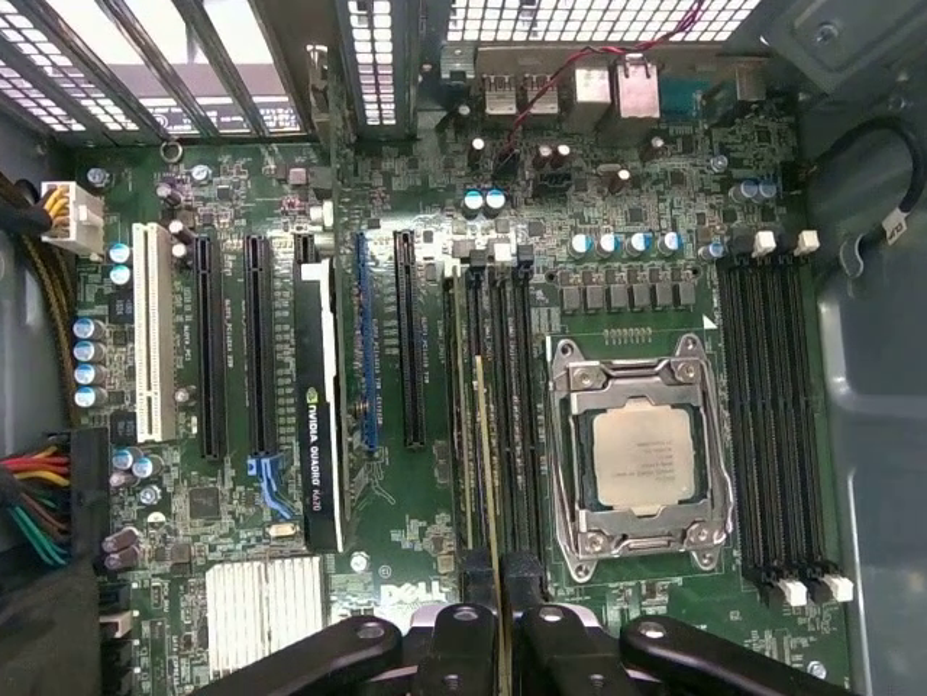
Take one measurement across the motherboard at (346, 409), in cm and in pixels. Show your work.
Real size ≈ 31.6 cm
Endpoints: (82, 418), (822, 393)
Size in the image = √((822 − 82)² + (418 − 393)²) = 740 px
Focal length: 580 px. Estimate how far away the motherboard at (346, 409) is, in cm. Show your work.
Distance = focal length × real size / size in the image = 580 × 31.6 / 740 = 24.8 cm
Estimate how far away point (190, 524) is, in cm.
23.2
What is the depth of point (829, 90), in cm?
21.6
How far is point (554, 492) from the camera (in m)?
0.244
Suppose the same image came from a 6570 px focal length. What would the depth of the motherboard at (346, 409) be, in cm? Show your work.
Distance = focal length × real size / size in the image = 6570 × 31.6 / 740 = 280.6 cm
